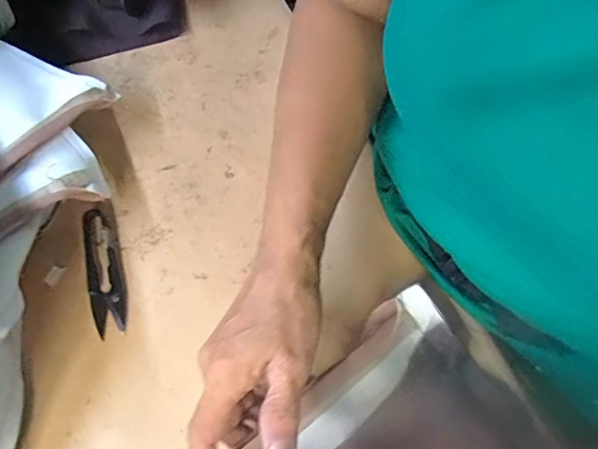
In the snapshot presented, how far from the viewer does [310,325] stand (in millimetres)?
264

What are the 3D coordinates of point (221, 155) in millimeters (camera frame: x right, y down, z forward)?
(-65, -57, 409)

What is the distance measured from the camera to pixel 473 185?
0.25m

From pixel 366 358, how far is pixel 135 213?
0.21 m

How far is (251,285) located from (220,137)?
0.18 metres

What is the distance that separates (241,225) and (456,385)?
0.18 meters

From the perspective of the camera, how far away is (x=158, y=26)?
0.48 meters

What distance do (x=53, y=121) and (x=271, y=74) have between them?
0.19 m

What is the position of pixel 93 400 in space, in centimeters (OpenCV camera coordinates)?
(-13.4, 11.4, 32.0)

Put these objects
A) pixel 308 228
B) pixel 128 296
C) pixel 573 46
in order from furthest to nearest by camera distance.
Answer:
1. pixel 128 296
2. pixel 308 228
3. pixel 573 46

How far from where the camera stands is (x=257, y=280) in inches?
10.89

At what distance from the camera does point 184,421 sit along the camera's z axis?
1.038ft

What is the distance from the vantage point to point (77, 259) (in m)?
0.36

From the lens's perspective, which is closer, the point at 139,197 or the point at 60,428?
the point at 60,428

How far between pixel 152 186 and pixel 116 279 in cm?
8.1

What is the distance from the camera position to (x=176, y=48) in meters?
0.47

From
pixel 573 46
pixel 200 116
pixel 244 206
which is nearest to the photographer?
pixel 573 46

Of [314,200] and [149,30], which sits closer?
[314,200]

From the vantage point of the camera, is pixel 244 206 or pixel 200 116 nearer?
pixel 244 206

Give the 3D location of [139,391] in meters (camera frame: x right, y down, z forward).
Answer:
(-0.105, 0.109, 0.324)

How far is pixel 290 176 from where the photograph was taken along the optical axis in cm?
29.6

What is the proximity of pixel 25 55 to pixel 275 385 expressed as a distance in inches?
13.95

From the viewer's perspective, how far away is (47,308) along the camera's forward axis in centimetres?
34.8
